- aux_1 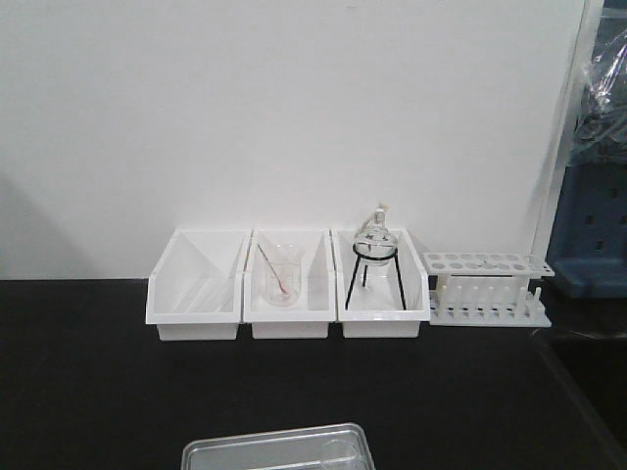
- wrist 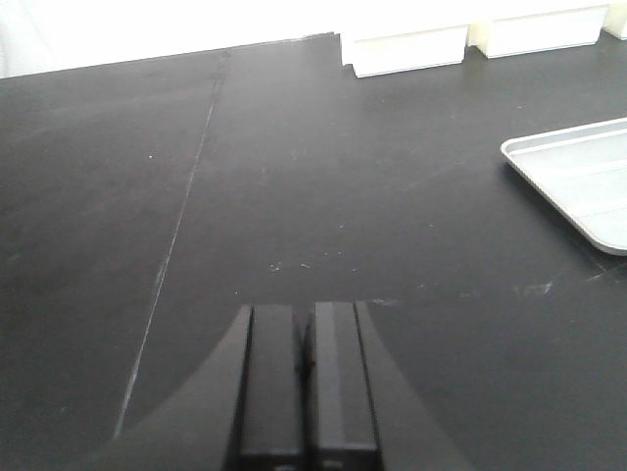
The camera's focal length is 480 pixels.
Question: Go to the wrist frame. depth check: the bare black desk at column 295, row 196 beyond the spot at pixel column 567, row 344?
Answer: Yes.

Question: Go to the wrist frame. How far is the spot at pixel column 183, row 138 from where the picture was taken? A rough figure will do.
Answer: Depth: 516 mm.

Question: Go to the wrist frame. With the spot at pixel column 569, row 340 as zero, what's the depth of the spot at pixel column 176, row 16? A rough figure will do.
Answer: Around 479 mm, I think.

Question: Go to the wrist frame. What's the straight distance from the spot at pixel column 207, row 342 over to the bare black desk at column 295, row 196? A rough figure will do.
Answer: I get 151 mm.

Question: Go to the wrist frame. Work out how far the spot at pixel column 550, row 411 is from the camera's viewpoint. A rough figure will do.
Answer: It's about 224 mm away.

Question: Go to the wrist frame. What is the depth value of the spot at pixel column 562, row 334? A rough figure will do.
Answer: 255 mm, roughly.

